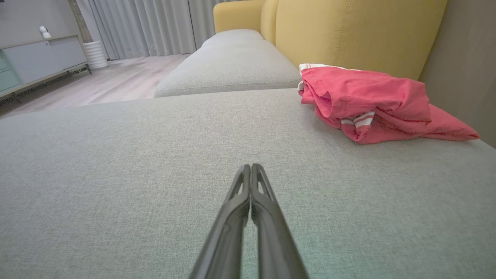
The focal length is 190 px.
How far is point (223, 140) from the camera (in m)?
0.262
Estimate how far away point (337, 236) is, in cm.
16.2
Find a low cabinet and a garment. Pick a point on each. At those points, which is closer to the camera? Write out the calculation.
Low cabinet: pixel (39, 62), depth ≈ 188.4 cm
Garment: pixel (376, 102), depth ≈ 21.3 cm
Depths: 21.3 < 188.4
Closer: garment
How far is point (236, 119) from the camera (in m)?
0.309
